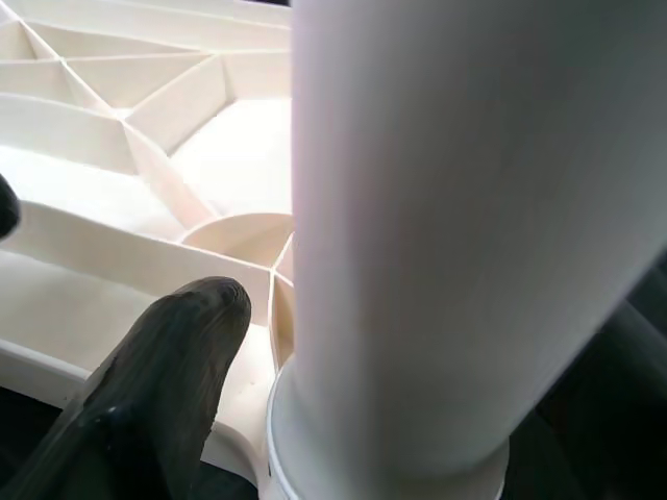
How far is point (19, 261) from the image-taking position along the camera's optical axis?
16.5 centimetres

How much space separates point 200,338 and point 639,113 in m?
0.07

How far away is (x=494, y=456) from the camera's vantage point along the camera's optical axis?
72 millimetres

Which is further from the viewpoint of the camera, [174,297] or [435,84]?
[174,297]

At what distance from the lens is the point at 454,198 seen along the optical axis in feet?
0.14

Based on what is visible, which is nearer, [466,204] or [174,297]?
[466,204]

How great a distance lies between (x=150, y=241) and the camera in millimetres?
145

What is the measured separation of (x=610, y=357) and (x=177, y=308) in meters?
0.07

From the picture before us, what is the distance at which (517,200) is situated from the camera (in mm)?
43

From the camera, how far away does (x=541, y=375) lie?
61 millimetres

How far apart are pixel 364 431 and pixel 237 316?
3.6 centimetres

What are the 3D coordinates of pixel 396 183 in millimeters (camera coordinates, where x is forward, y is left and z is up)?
(43, -6, 6)

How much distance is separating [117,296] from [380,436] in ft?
0.42

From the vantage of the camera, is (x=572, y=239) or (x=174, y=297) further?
(x=174, y=297)

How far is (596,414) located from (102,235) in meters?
0.15

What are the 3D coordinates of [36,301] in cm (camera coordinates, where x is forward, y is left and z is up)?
(15.2, 10.8, -2.1)

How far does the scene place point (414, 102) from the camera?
0.04 m

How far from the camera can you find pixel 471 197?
4.3cm

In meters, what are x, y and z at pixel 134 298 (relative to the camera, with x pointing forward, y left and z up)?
(0.157, 0.074, -0.020)

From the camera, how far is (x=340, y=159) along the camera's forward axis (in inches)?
1.75

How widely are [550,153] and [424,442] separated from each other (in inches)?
1.74
